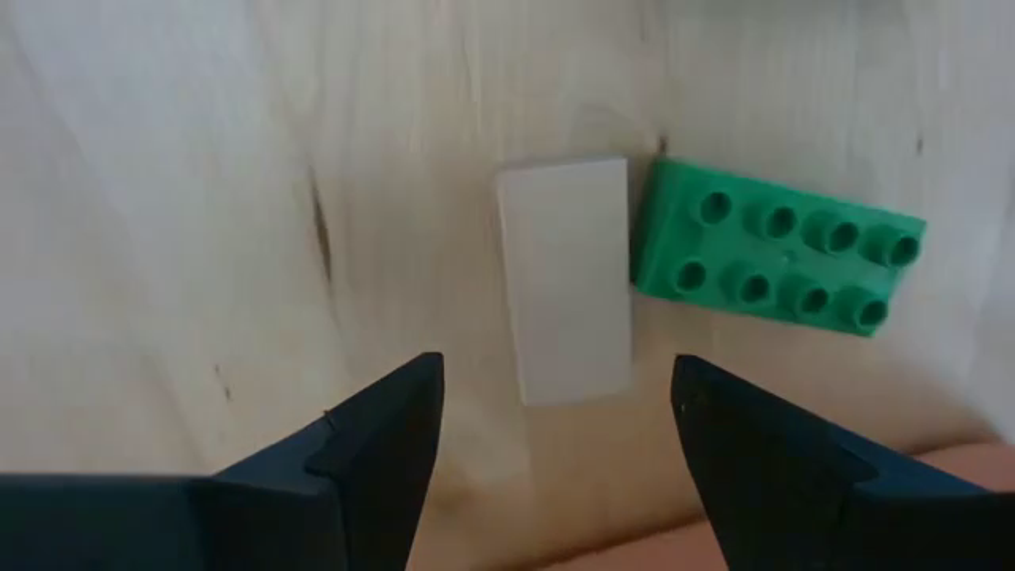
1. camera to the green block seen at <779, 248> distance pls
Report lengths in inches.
5.9
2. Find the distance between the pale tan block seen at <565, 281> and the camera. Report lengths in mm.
165
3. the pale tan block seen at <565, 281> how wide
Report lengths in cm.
4.0
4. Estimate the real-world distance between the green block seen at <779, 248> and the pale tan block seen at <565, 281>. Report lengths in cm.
6.4
